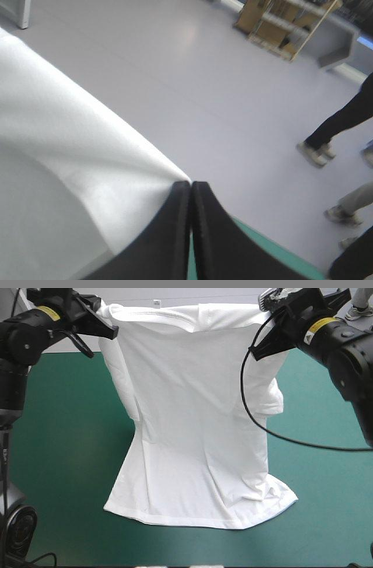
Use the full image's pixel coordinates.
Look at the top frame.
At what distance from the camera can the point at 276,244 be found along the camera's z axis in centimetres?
70.6

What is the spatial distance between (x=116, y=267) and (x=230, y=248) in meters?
0.028

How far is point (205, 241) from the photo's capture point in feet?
0.249

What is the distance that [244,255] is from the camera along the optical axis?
6.8 centimetres

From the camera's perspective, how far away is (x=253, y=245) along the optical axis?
0.241 ft

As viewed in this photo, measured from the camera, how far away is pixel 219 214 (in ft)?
0.296

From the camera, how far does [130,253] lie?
0.229ft

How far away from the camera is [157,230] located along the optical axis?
0.268 feet

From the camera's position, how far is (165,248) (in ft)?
0.237

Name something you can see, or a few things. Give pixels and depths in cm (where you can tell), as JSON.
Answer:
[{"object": "T-shirt", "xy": [110, 180]}, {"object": "teal-green cover", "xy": [270, 247], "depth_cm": 69.4}]

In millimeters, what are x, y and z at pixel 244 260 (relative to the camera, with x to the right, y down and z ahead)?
(13, 31, 66)

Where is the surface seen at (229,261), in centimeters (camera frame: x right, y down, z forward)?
(1.0, 3.1, 6.6)
